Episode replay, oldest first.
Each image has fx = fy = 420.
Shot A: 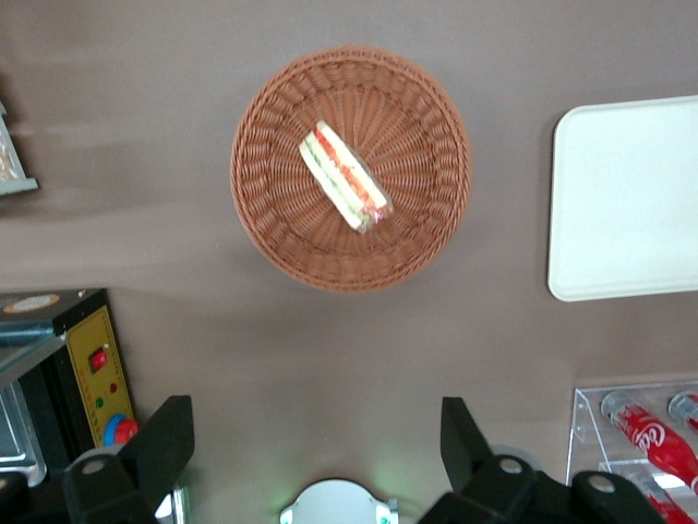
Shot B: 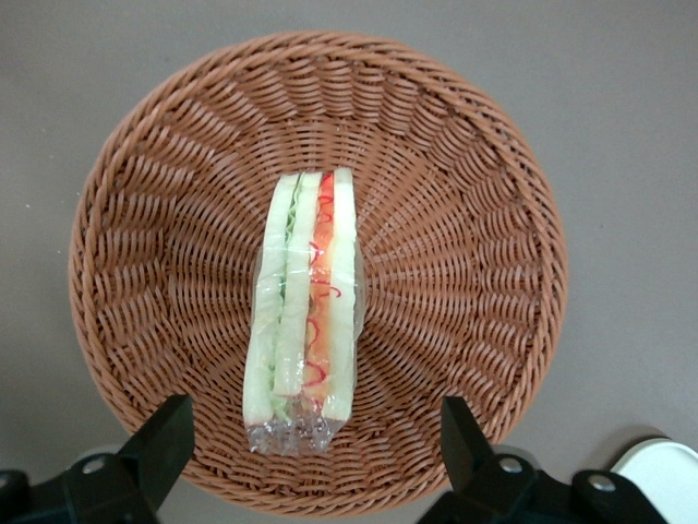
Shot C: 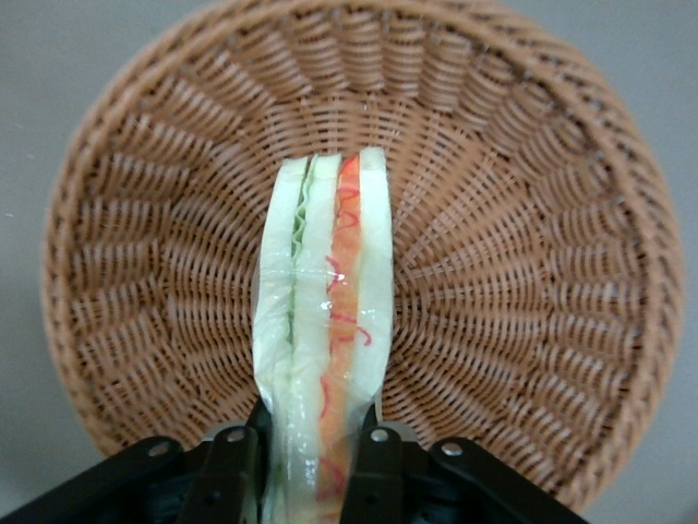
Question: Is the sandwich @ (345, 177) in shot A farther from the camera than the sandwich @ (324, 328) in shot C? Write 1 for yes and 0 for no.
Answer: 1

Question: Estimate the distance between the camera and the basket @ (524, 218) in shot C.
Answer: about 8.7 inches

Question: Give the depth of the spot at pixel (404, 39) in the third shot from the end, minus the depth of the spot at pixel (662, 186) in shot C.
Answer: 13.8 inches

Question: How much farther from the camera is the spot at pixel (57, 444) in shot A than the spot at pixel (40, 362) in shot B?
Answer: 8.5 inches

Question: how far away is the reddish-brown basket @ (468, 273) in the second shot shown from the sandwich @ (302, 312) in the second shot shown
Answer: about 5.5 inches

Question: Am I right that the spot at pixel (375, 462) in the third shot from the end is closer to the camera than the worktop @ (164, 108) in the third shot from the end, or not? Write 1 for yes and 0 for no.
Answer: 0

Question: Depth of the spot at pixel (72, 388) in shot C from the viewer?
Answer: about 8.4 inches

